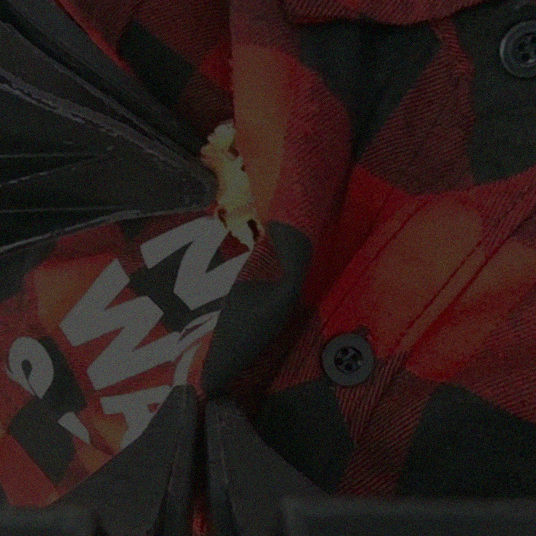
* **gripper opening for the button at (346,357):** 0.5 inches
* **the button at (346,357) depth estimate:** 6.3 inches
